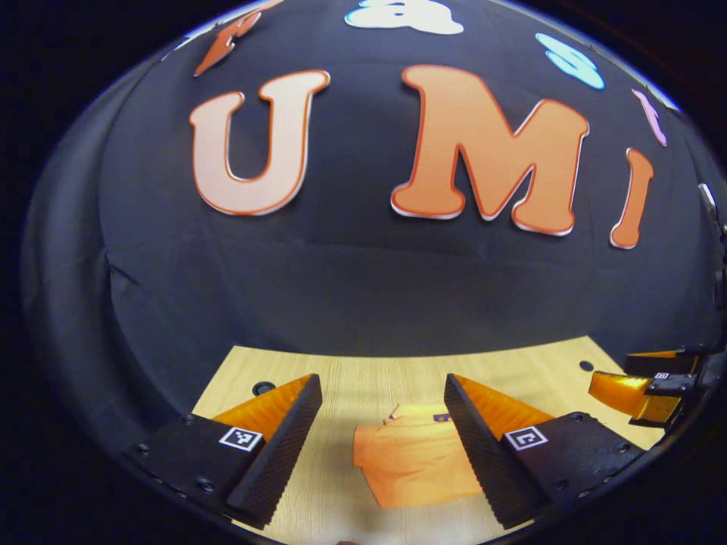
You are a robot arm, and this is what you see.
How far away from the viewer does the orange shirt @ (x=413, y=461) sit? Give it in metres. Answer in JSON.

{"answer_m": 0.248}

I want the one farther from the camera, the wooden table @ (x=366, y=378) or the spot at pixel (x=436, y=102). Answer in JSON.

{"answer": "wooden table @ (x=366, y=378)"}

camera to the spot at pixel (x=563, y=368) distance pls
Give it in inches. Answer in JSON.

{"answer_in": 16.9}

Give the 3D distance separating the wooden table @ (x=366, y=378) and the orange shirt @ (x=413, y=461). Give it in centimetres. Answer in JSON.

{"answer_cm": 25.4}

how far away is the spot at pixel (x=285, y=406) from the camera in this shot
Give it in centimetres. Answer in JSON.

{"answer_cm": 9.6}

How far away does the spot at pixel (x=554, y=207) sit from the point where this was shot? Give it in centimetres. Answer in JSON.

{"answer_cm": 30.3}

